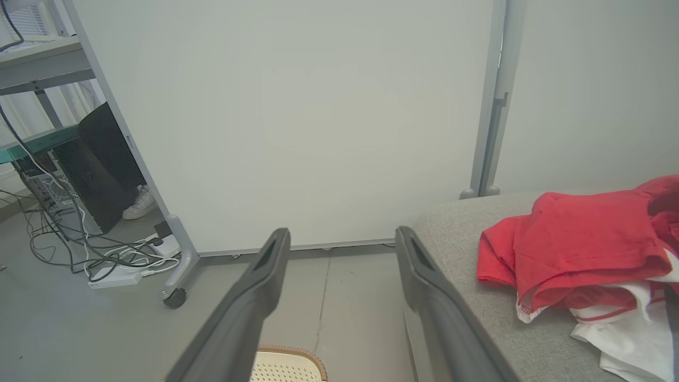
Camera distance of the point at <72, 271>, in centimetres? 107.0
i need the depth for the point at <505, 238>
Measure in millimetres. 333
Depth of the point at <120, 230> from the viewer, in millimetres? 1363
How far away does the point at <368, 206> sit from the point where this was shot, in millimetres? 836
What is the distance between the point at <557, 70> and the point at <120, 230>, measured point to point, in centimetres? 192.6
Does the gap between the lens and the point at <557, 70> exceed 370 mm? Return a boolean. True
